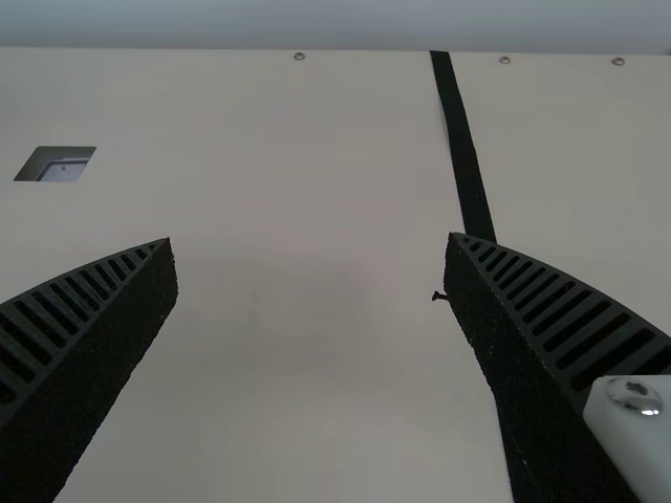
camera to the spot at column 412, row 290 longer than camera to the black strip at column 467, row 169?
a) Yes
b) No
b)

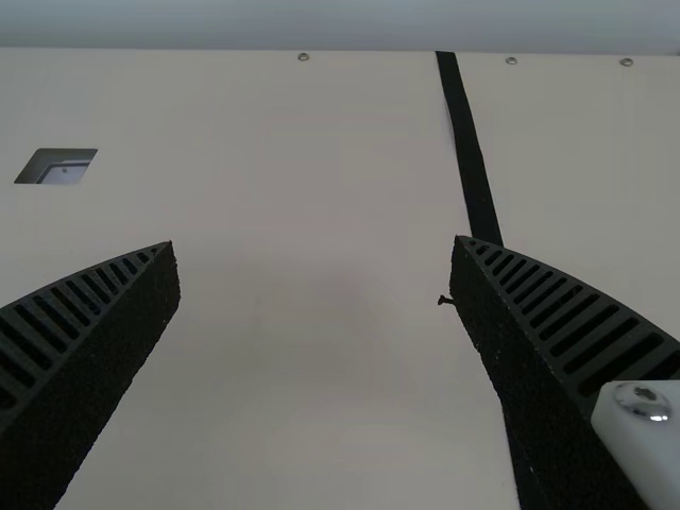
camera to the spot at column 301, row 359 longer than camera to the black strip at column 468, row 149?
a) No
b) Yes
a)

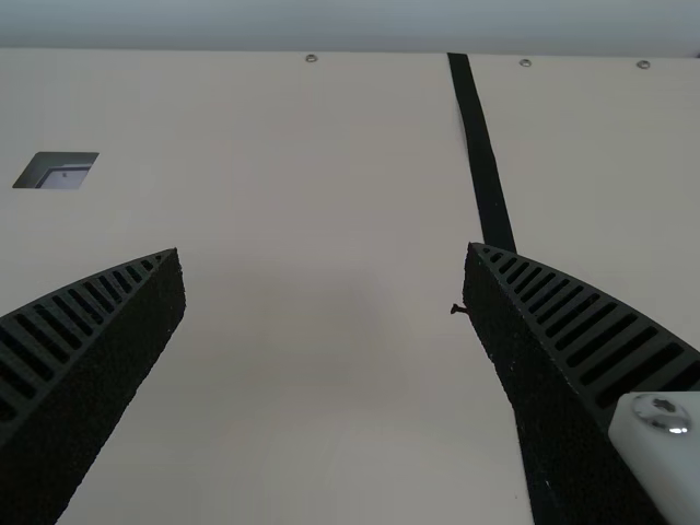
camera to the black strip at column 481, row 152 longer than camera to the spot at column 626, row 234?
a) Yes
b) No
a)

